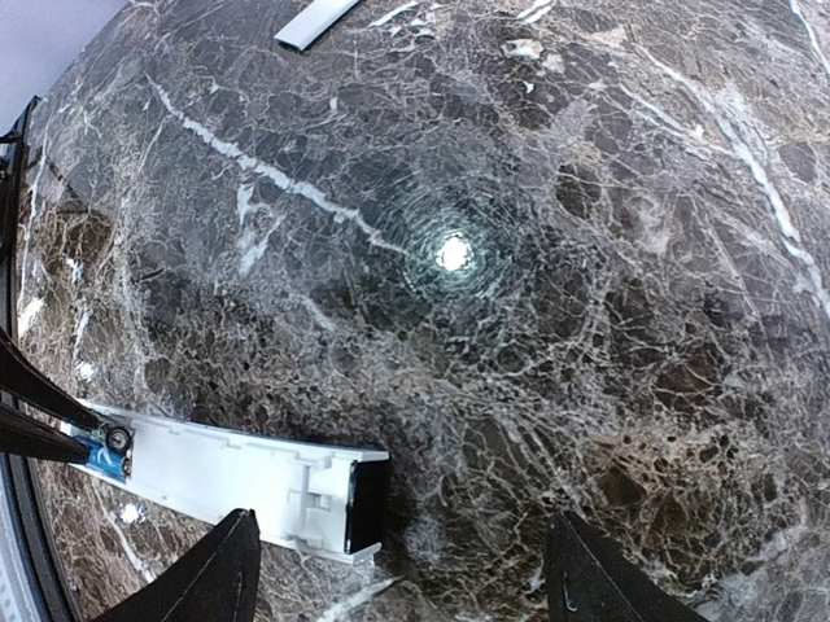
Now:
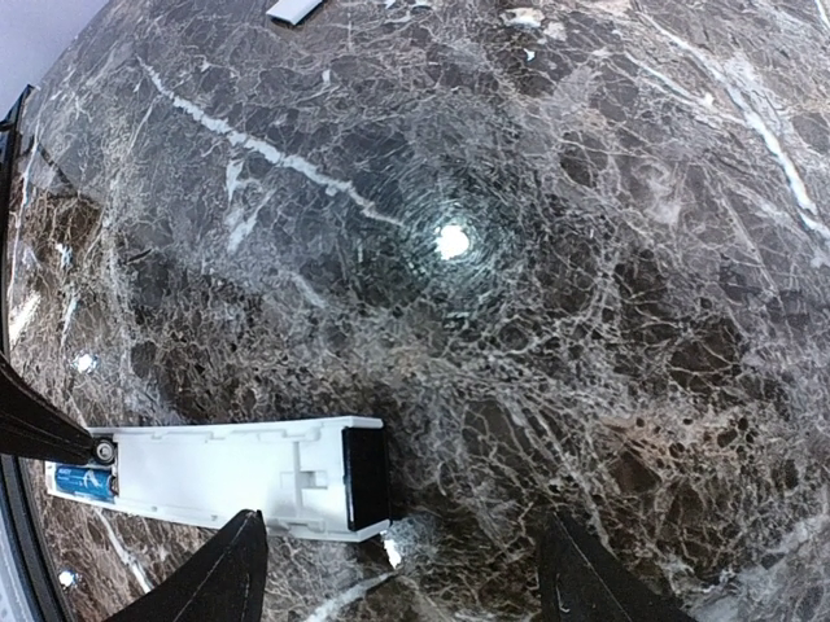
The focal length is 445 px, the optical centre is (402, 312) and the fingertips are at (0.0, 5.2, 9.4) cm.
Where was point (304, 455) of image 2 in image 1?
[313, 478]
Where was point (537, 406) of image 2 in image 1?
[531, 424]
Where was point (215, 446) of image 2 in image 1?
[231, 454]
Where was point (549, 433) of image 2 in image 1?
[542, 449]
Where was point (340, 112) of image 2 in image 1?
[347, 140]
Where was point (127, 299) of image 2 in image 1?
[140, 316]
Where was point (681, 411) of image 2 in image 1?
[665, 429]
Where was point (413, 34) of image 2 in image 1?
[417, 64]
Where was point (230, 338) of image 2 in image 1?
[242, 357]
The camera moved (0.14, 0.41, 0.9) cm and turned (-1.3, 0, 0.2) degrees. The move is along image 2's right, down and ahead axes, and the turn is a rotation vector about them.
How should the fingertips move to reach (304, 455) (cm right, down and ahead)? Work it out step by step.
Same point in image 1: (313, 478)
Lens distortion: too large to triangulate
Depth ≈ 9.8 cm
Right of the camera ≈ -2.3 cm
Down from the camera ≈ 3.3 cm
From the fingertips = (right, down, depth) - fingertips = (-2.3, 3.3, 9.8) - (0.0, 5.2, 9.4) = (-2.3, -1.9, 0.4) cm
Between the fingers? maybe
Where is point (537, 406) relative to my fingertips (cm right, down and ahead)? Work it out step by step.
Same point in image 1: (531, 424)
Lens distortion: small
With the camera's turn undone = (531, 424) rotated by (1.3, 0, -0.2) degrees = (531, 413)
Shift in y = 413 - 406 = 7 px, too small to triangulate
Depth ≈ 10.6 cm
Right of the camera ≈ 3.4 cm
Down from the camera ≈ 2.3 cm
From the fingertips = (right, down, depth) - fingertips = (3.4, 2.3, 10.6) - (0.0, 5.2, 9.4) = (3.4, -2.9, 1.2) cm
Between the fingers? no
